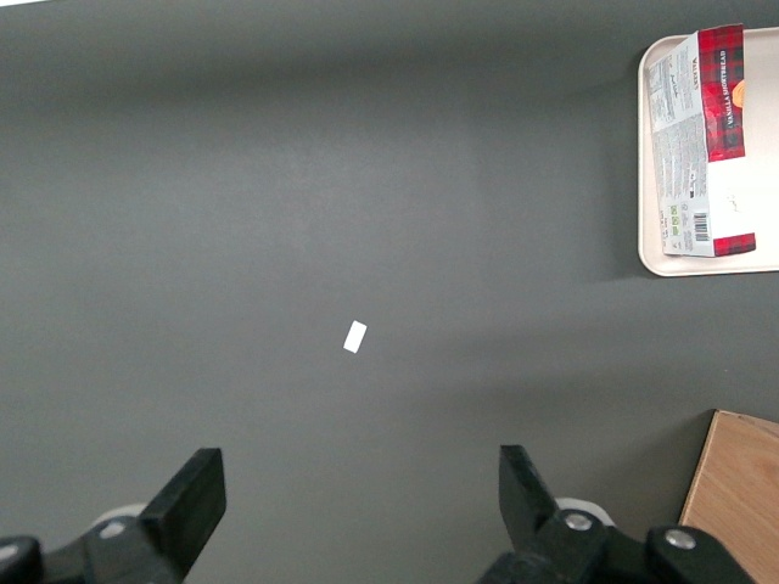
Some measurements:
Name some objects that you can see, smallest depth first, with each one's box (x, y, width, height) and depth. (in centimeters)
1. red plaid food box: [646, 24, 110, 233], 43.2 cm
2. small white paper piece: [343, 321, 23, 33], 56.8 cm

